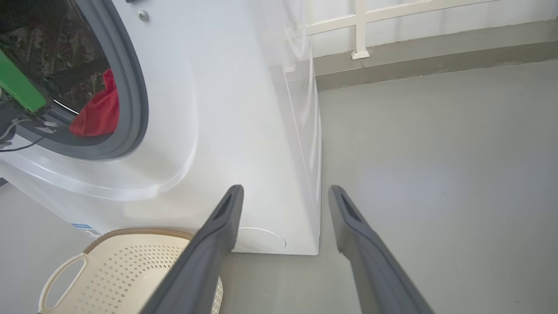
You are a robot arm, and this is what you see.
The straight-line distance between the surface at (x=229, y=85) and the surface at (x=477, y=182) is 20.9 in.
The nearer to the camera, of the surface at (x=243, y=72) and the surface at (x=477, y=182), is the surface at (x=243, y=72).
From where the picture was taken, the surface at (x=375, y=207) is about 17.5 in away.
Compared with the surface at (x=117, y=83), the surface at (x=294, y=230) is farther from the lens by 4.5 in.
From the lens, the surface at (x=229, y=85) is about 7.1 in away.
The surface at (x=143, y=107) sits 9.4 in from the camera.
